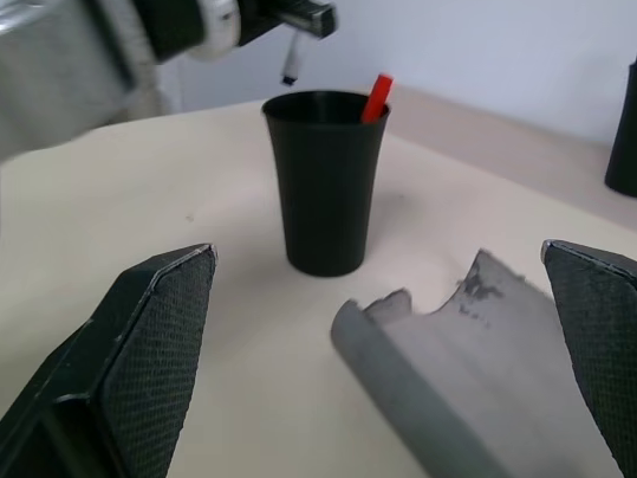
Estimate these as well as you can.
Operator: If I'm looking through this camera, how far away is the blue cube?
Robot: not in the image
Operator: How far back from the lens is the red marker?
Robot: 29.9 centimetres
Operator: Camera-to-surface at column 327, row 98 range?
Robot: 32.5 centimetres
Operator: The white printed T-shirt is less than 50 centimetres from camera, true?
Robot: white printed T-shirt not visible
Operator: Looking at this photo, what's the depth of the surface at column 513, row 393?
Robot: 24.1 centimetres
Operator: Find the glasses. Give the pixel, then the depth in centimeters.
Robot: not visible
